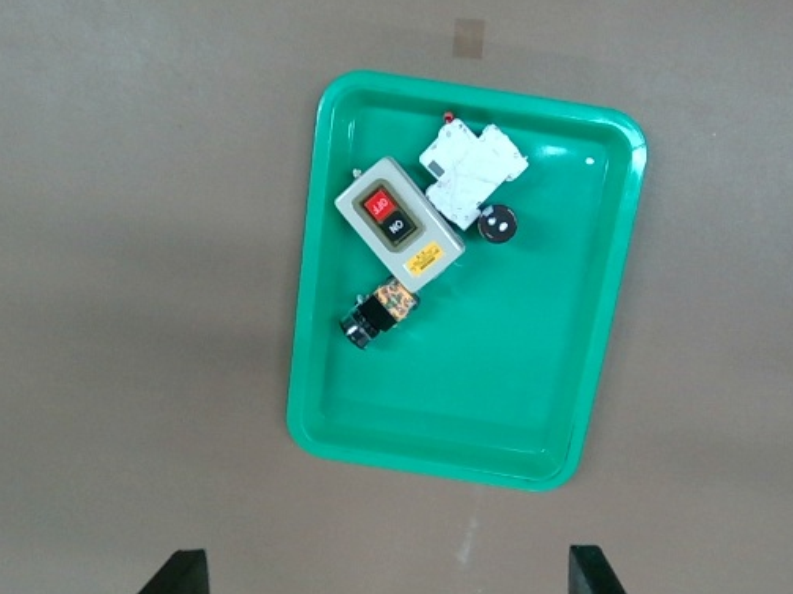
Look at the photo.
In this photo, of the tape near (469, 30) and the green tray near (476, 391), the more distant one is the green tray.
